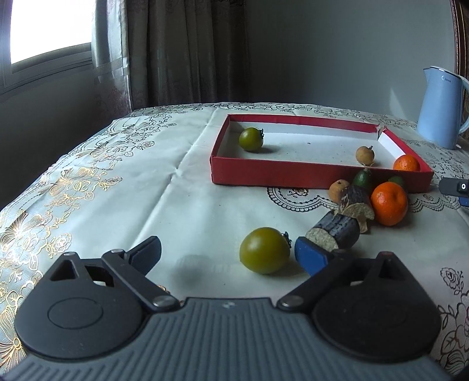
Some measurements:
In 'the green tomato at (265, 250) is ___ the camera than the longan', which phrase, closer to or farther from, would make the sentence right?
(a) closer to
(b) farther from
(a) closer to
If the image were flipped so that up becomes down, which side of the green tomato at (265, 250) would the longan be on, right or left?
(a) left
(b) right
(b) right
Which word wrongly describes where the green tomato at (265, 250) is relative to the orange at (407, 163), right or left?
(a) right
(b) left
(a) right
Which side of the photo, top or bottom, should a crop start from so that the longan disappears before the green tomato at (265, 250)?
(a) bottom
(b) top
(b) top
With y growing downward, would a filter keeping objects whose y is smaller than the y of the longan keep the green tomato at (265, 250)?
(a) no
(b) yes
(a) no
